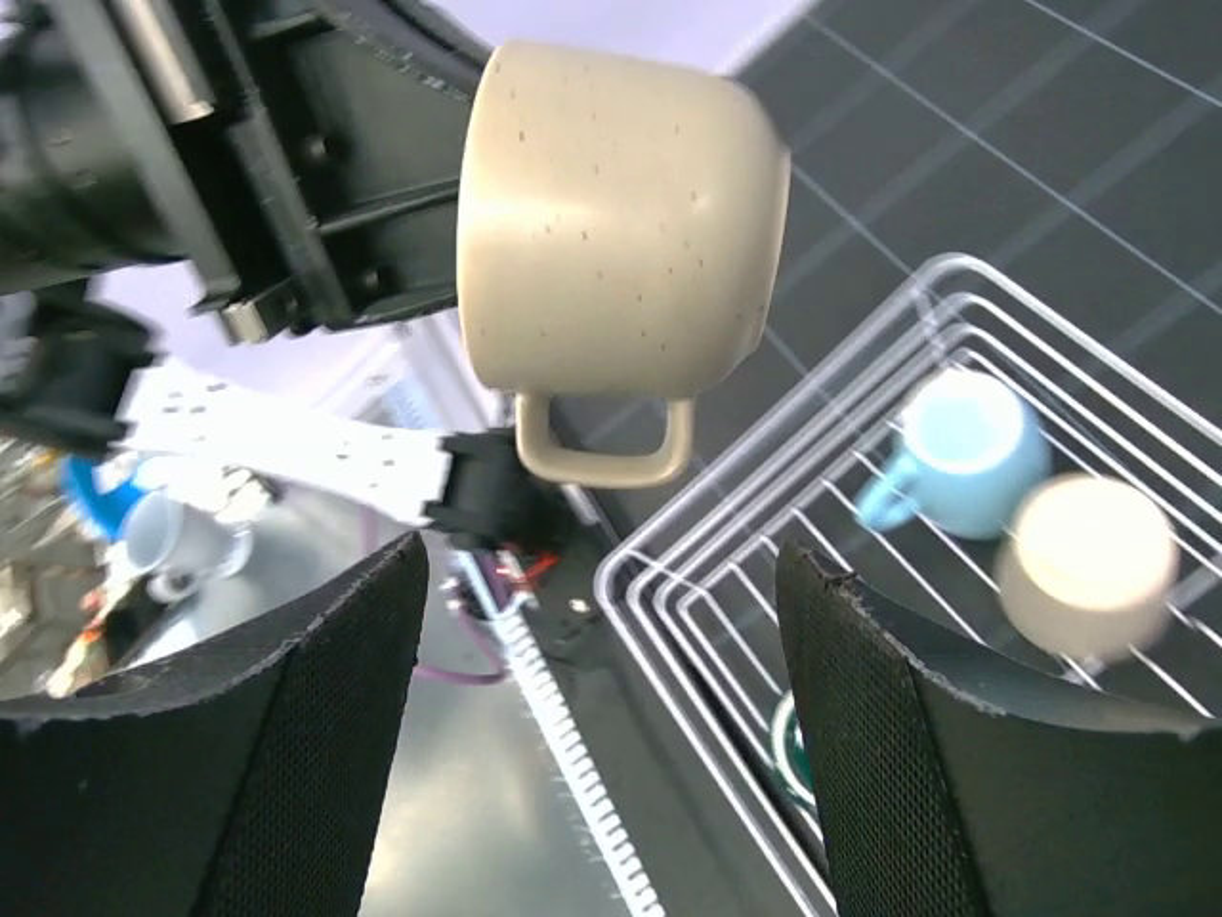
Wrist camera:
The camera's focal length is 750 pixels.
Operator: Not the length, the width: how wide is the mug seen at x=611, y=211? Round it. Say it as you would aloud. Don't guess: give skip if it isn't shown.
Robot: Five centimetres
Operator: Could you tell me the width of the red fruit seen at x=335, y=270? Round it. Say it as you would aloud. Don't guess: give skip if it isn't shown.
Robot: skip
